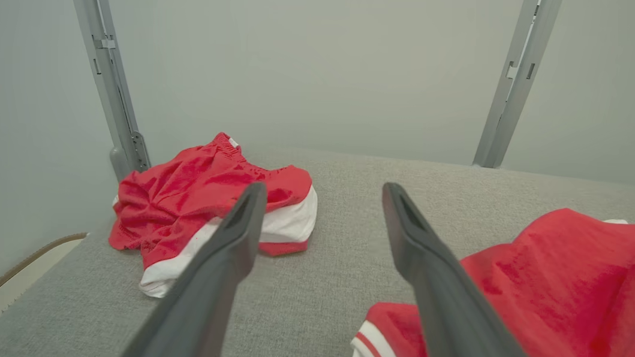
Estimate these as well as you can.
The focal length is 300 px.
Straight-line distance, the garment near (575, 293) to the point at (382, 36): 606 mm.
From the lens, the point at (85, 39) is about 598 mm away.
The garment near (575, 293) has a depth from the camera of 198 mm.
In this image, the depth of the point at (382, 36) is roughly 654 mm.
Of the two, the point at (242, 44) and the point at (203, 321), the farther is the point at (242, 44).
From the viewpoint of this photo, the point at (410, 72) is 683 mm away.
